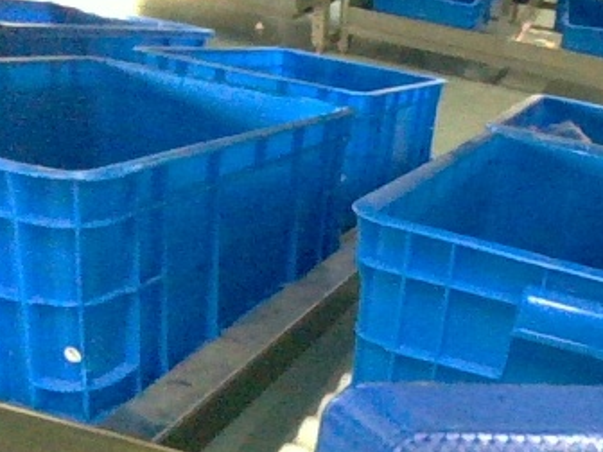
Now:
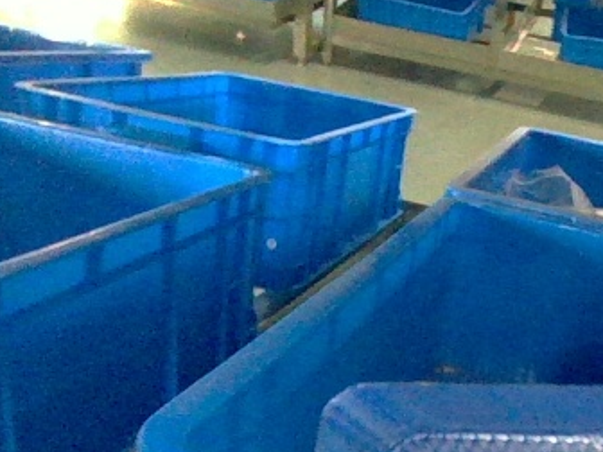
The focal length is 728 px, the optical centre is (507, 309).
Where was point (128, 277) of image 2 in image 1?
[273, 167]
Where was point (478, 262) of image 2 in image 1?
[512, 182]
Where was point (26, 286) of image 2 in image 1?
[226, 157]
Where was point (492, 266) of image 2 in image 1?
[523, 185]
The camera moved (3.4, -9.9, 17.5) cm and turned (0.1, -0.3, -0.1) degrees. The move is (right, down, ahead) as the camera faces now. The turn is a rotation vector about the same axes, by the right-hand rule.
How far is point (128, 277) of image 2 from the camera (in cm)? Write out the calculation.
In image 1: (273, 167)
Lens distortion: small
With the camera's turn undone = (273, 167) rotated by (-0.1, 0.3, 0.1) degrees = (278, 168)
Shift in x = 278 − 128 = 150 px
Pixels from centre = 278 − 507 = -229 px
Depth = (focal length × move right − pixels from centre × move ahead) / shift = (728 × 3.4 − (-229) × 17.5) / 150 = (2475.2 − (-4007.5)) / 150 = 6482.7 / 150 = 43.2 cm
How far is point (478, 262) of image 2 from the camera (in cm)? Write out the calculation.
In image 1: (512, 182)
Lens distortion: small
With the camera's turn undone = (512, 182) rotated by (-0.1, 0.3, 0.1) degrees = (516, 183)
Shift in y = 183 − 262 = -79 px
Pixels from centre = 183 − 309 = -126 px
Depth = (focal length × move down − pixels from centre × move ahead) / shift = (728 × (-9.9) − (-126) × 17.5) / (-79) = (-7207.2 − (-2205)) / (-79) = -5002.2 / (-79) = 63.3 cm
